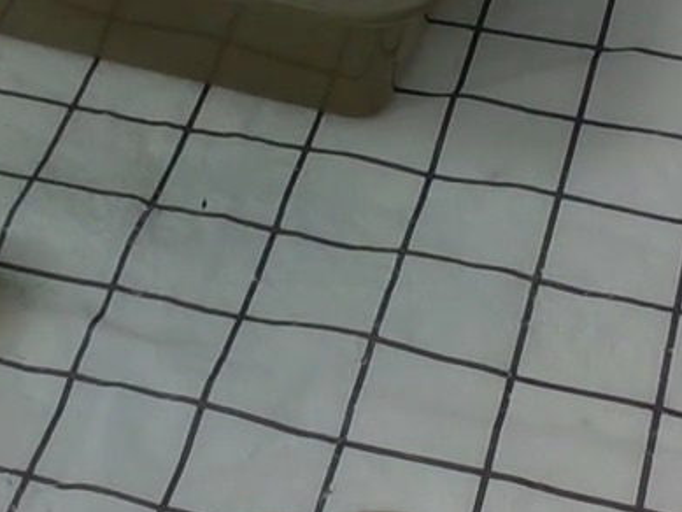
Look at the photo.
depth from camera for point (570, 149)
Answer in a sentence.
Its depth is about 59.1 cm.
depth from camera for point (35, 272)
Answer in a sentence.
Its depth is about 56.4 cm.
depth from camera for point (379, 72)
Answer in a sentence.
Its depth is about 57.0 cm.
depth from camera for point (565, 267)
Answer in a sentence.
Its depth is about 55.7 cm.
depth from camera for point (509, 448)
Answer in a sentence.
Its depth is about 51.3 cm.
